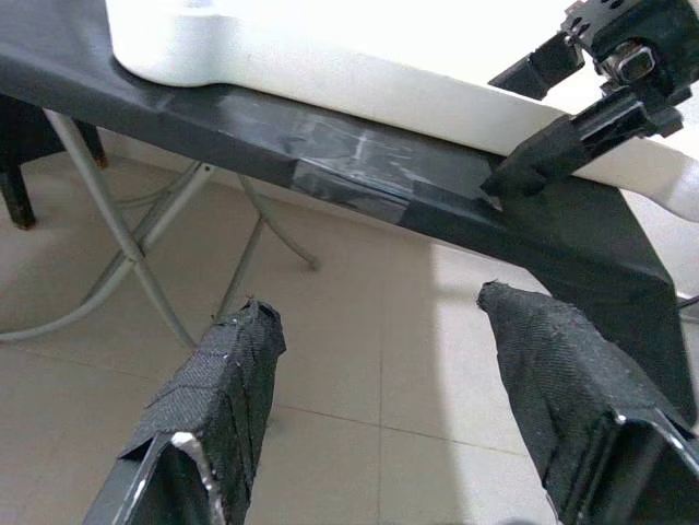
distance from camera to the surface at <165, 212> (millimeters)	704
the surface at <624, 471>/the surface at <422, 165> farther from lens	surface at <422, 165>
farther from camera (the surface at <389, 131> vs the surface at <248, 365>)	surface at <389, 131>
